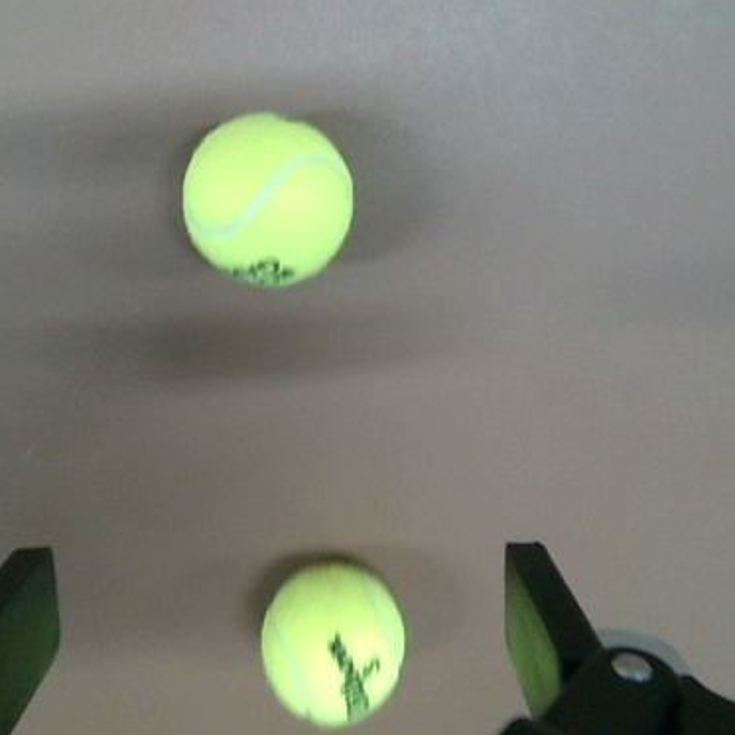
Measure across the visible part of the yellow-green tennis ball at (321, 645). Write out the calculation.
Actual size ~ 6.6 cm
Opposite edges: (263, 645), (404, 645)
Apparent size = 404 - 263 = 141 px
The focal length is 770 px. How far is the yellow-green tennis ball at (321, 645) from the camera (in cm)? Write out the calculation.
Depth = focal length * actual size / apparent size = 770 * 6.6 / 141 = 36.0 cm
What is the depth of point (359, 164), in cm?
34.0
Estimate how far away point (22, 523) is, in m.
0.384
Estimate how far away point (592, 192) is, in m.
0.344
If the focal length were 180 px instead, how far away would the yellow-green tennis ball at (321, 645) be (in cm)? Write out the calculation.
Depth = focal length * actual size / apparent size = 180 * 6.6 / 141 = 8.4 cm
